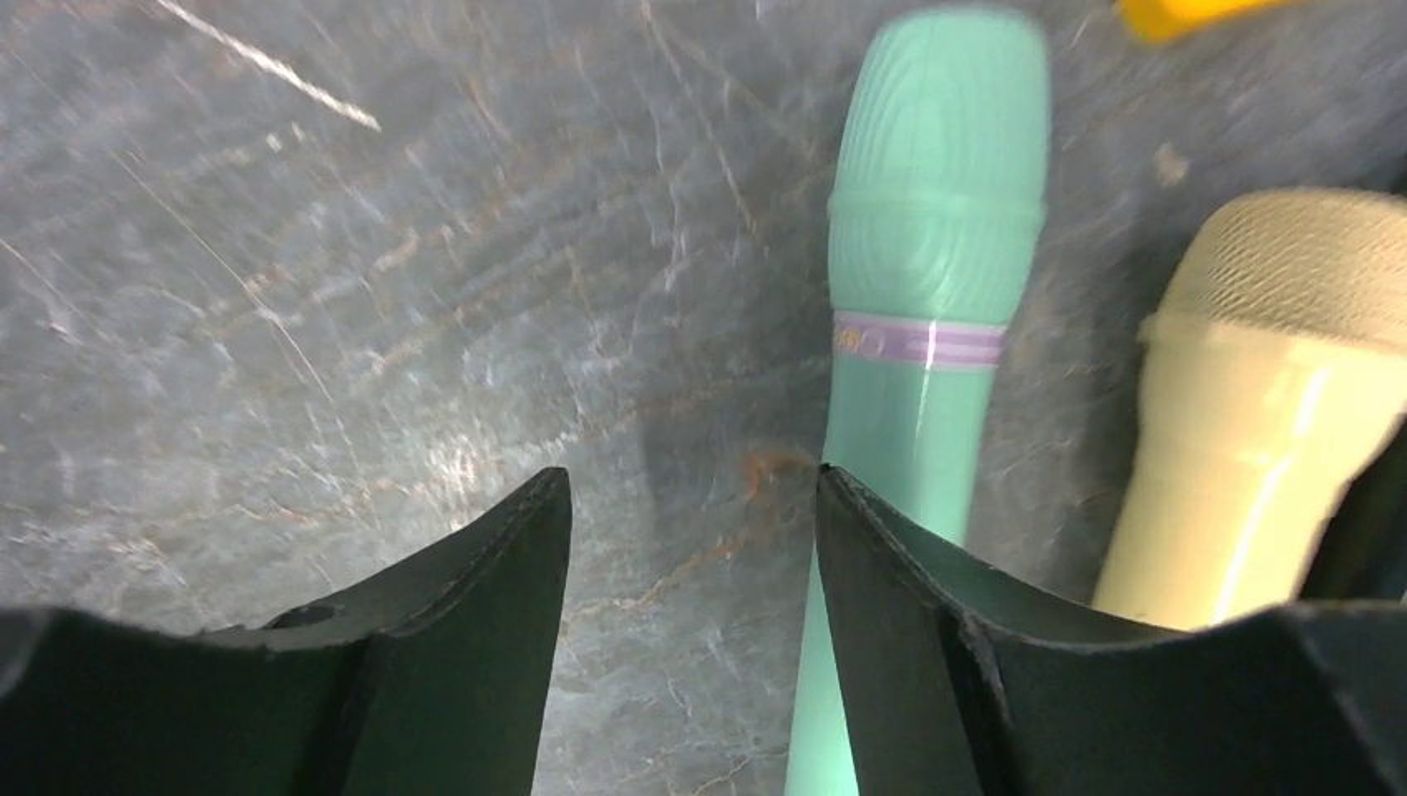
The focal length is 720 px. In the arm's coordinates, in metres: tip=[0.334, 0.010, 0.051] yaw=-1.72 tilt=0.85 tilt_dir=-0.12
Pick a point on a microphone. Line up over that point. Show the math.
Microphone: at (1273, 390)
Where the gripper would land: (699, 459)
Offset right in the image ≈ 0.115 m
Offset up in the image ≈ 0.019 m
Image right, in the arm's axes = (cos(yaw), sin(yaw)) = (cos(-1.72), sin(-1.72)) = (-0.149, -0.989)
Image up, in the arm's axes = (-sin(yaw), cos(yaw)) = (0.989, -0.149)
Move = offset right × image right + offset up × image up = 0.115 × (-0.149, -0.989) + 0.019 × (0.989, -0.149) = (0.002, -0.117) m
Goal = tip + move = (0.334, 0.010) + (0.002, -0.117) = (0.336, -0.107) m
Distance to move = √(0.002² + (-0.117)²) = 0.117 m
Already lined up (within 0.02 m)? 0.117 ≥ 0.02, so no
